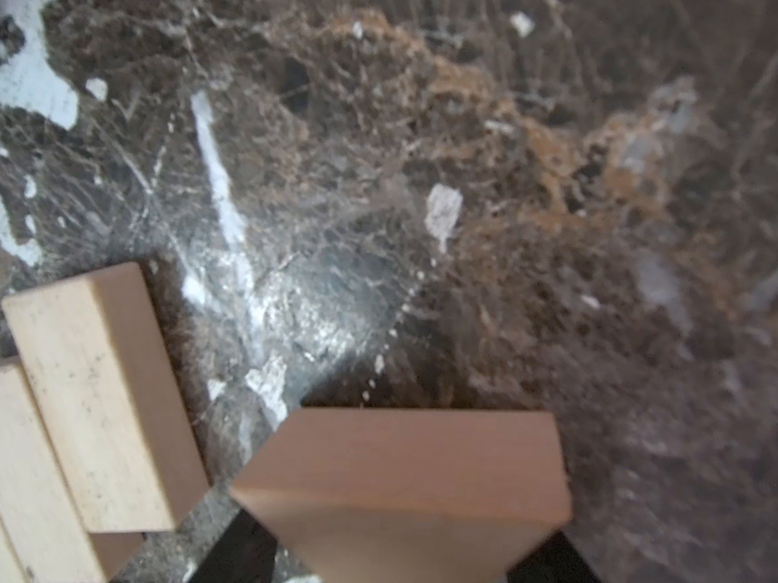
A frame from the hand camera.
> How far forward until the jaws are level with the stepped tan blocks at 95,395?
about 1.6 centimetres
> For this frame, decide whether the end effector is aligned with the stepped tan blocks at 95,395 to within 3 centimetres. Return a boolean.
false
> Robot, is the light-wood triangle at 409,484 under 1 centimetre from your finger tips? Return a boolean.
false
